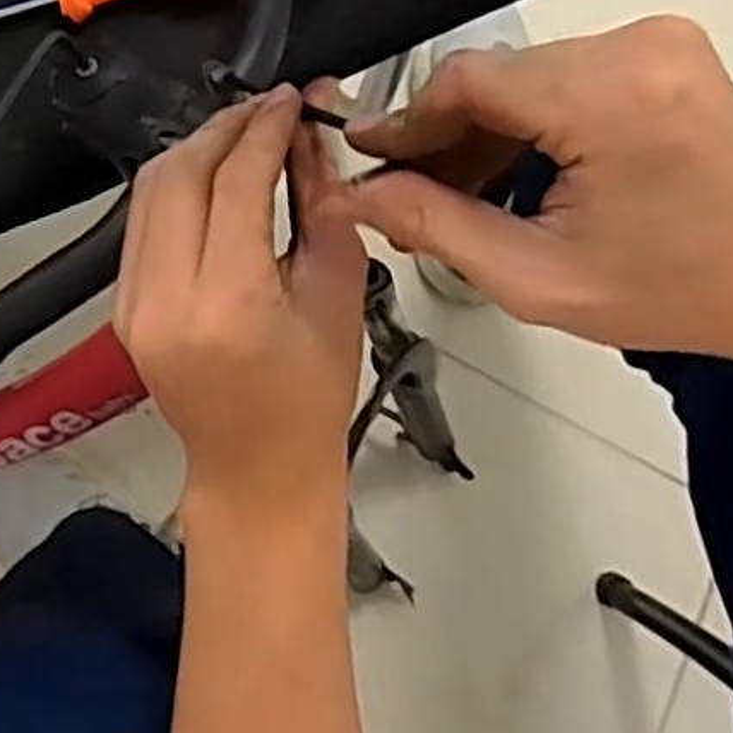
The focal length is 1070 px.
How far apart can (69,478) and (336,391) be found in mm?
557

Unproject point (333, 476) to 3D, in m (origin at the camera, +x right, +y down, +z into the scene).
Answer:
(-0.012, 0.033, 0.348)

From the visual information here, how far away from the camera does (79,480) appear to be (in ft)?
2.767

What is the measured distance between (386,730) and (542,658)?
148mm

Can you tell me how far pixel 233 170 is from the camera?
0.312m

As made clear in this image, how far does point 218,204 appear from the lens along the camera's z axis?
30.9 cm

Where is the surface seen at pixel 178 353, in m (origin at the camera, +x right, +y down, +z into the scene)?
(-0.053, -0.004, 0.300)

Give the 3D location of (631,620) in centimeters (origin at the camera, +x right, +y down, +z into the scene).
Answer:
(20.6, 20.0, 98.3)

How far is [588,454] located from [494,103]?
29.88 inches

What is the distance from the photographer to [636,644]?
98.1 centimetres

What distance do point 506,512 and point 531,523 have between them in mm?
24

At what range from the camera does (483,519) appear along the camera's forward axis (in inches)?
38.08

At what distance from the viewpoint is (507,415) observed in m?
0.973

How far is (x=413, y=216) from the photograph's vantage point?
28.8 centimetres

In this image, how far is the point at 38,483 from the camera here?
822 millimetres

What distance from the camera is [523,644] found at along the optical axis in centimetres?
96.6

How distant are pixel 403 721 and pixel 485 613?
0.110 meters
